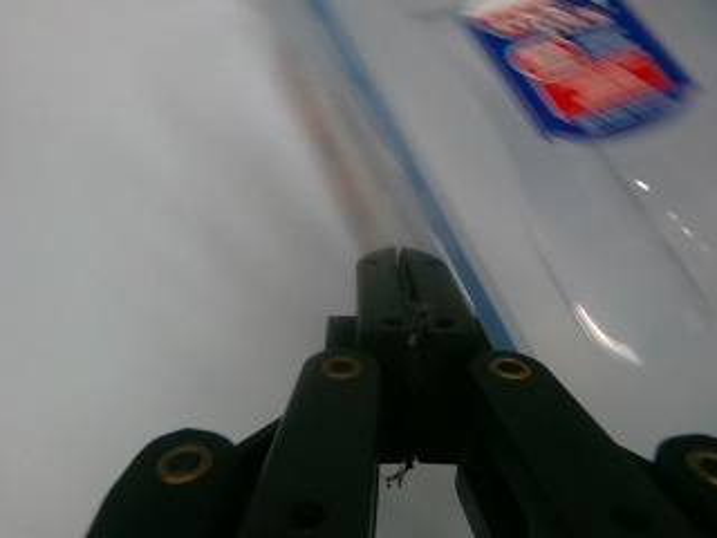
<question>Depth reading at the surface at x=305, y=234? Give it in centimeters. Return JSON.</question>
<answer>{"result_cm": 17.5}</answer>
<question>Depth reading at the surface at x=471, y=84? Give it in centimeters. Return JSON.</question>
<answer>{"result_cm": 20.9}</answer>
<question>Depth reading at the surface at x=153, y=283? Give it in centimeters. Return JSON.</question>
<answer>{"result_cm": 16.1}</answer>
<question>Depth reading at the surface at x=207, y=294? Give it in centimeters. Return JSON.</question>
<answer>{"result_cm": 16.3}</answer>
<question>Depth reading at the surface at x=429, y=301? Give it in centimeters. Return JSON.</question>
<answer>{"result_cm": 9.1}</answer>
<question>Depth reading at the surface at x=218, y=68? Give it in centimeters. Return JSON.</question>
<answer>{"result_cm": 19.7}</answer>
